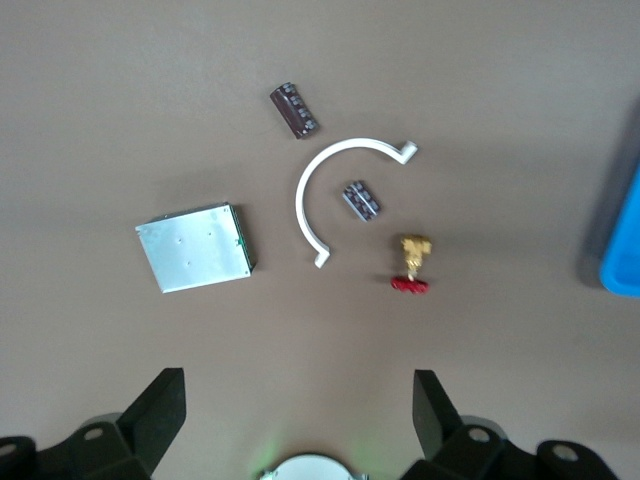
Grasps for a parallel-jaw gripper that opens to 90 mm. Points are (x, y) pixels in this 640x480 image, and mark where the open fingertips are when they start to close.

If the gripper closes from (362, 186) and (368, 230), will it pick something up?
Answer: No

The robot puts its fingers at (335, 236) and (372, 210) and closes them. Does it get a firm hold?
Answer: No

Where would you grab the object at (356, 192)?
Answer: [[346, 213], [376, 187]]

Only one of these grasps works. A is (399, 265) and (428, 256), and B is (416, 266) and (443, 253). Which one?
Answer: A

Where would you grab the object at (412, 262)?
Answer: [[396, 259], [424, 261]]

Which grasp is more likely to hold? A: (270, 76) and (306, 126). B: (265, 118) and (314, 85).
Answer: B

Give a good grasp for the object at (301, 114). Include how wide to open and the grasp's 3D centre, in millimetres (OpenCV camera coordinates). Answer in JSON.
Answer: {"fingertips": [[277, 122], [312, 98]], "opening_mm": 51, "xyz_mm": [-35, -163, 472]}

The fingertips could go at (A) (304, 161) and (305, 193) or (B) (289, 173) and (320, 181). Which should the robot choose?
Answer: B

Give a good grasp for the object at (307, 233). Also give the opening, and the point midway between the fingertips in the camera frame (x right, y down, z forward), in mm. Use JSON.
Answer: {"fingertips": [[302, 158], [321, 173]], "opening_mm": 31, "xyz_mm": [-14, -100, 497]}

